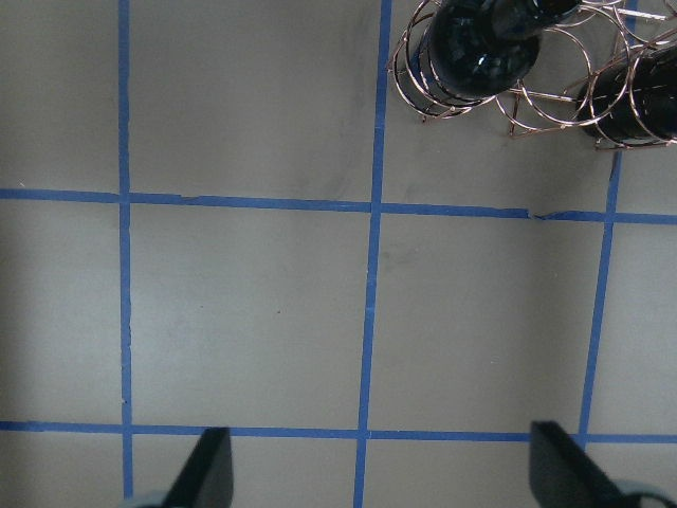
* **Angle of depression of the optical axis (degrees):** 81°
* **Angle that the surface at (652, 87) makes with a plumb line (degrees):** 8°
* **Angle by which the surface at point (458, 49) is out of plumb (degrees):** 41°
